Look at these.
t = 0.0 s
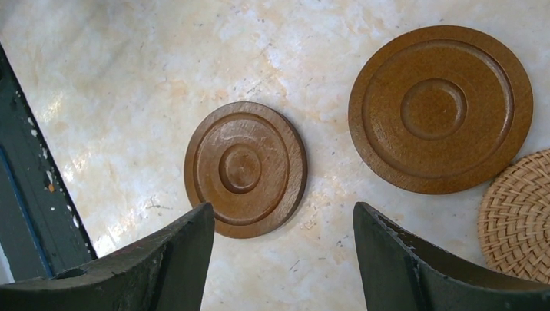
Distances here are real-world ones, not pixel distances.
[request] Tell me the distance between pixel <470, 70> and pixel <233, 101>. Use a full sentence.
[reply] As the crow flies, pixel <470, 70> to pixel <233, 101> is 180 mm.
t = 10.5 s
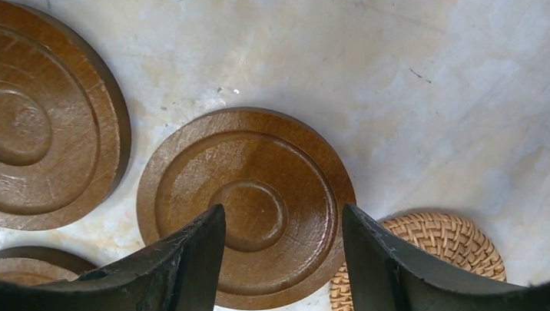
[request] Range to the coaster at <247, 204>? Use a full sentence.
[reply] Relative to the camera, the coaster at <247, 204> sits at a depth of 168 mm.
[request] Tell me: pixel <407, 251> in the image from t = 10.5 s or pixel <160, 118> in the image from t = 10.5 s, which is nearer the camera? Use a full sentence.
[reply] From the camera's viewpoint, the closer of pixel <407, 251> in the image from t = 10.5 s and pixel <160, 118> in the image from t = 10.5 s is pixel <407, 251> in the image from t = 10.5 s.
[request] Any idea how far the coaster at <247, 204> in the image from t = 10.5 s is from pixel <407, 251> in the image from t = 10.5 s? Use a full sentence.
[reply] A string stretched from the coaster at <247, 204> in the image from t = 10.5 s to pixel <407, 251> in the image from t = 10.5 s would measure 93 mm.
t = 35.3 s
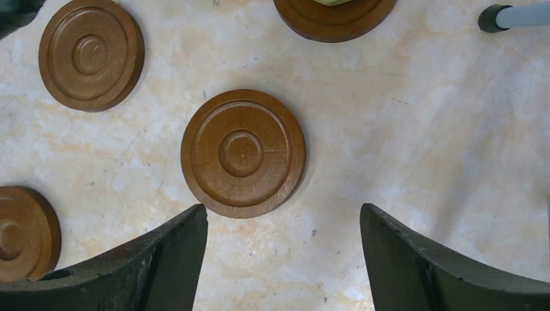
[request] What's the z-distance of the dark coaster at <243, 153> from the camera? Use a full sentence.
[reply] In this image, the depth of the dark coaster at <243, 153> is roughly 288 mm.
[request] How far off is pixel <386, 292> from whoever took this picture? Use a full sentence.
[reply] Pixel <386, 292> is at a depth of 108 mm.
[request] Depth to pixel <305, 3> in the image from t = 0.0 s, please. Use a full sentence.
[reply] The camera sees pixel <305, 3> in the image from t = 0.0 s at a depth of 265 mm.
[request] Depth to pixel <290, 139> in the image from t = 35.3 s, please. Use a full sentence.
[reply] Pixel <290, 139> in the image from t = 35.3 s sits 274 mm from the camera.
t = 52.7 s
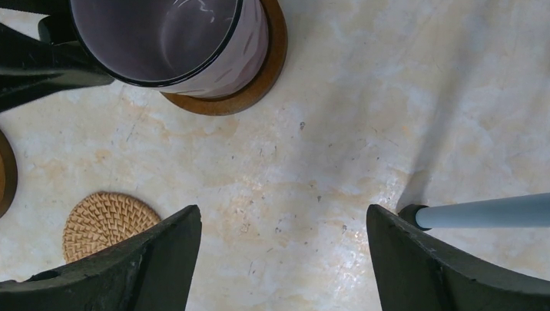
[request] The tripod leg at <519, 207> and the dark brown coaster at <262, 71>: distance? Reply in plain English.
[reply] Straight-line distance, the tripod leg at <519, 207> to the dark brown coaster at <262, 71>: 175 mm.
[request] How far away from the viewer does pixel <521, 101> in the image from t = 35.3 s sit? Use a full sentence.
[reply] Along the camera's viewing axis, pixel <521, 101> in the image from t = 35.3 s is 243 mm out.
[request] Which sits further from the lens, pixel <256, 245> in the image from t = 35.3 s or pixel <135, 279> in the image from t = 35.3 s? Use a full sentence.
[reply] Of pixel <135, 279> in the image from t = 35.3 s and pixel <256, 245> in the image from t = 35.3 s, the more distant from the viewpoint is pixel <256, 245> in the image from t = 35.3 s.
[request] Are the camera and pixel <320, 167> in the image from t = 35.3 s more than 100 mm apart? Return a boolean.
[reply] true
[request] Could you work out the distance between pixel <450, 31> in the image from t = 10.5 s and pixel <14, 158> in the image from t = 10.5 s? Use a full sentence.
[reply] The actual distance between pixel <450, 31> in the image from t = 10.5 s and pixel <14, 158> in the image from t = 10.5 s is close to 215 mm.
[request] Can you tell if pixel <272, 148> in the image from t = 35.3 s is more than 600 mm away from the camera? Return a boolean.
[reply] false
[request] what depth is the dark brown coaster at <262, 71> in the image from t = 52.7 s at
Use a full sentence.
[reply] The dark brown coaster at <262, 71> in the image from t = 52.7 s appears at a camera distance of 239 mm.
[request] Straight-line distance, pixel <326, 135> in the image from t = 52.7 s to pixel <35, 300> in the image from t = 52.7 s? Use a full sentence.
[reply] Pixel <326, 135> in the image from t = 52.7 s and pixel <35, 300> in the image from t = 52.7 s are 212 mm apart.
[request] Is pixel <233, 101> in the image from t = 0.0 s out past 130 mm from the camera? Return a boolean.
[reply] true
